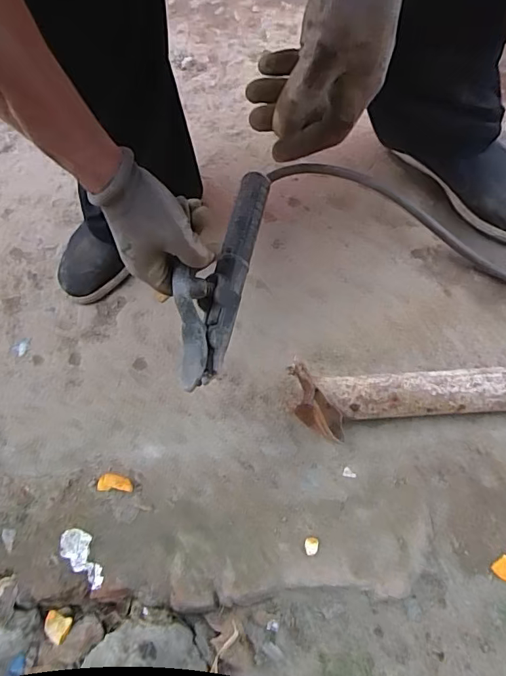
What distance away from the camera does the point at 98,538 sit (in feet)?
1.75

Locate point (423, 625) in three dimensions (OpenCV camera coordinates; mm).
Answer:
(175, 294, 477)

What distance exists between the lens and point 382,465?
523mm

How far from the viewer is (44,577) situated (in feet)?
1.71

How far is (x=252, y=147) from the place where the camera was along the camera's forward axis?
717mm

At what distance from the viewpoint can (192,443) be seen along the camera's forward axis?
0.56 m

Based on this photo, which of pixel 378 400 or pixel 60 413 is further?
pixel 60 413

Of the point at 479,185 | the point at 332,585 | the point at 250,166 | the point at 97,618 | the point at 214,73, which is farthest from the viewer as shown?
the point at 214,73

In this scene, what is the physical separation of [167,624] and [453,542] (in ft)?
1.04

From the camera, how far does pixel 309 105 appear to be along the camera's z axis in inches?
12.91

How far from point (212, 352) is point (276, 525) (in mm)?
207

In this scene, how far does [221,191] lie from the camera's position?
2.309 feet

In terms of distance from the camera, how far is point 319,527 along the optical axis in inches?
19.97

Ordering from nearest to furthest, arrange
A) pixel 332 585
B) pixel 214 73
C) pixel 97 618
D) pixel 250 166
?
1. pixel 332 585
2. pixel 97 618
3. pixel 250 166
4. pixel 214 73

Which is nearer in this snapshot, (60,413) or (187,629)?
(187,629)

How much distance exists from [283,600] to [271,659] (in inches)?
2.38

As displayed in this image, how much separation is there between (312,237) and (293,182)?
0.323 feet

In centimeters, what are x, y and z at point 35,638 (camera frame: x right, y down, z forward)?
(-24.6, 33.8, 52.5)

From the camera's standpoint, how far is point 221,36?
0.83 metres

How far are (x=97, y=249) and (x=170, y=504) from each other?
0.35 m

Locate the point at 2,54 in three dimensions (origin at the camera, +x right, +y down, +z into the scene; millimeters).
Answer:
(-173, -195, 322)

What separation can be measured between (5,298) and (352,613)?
0.62 meters
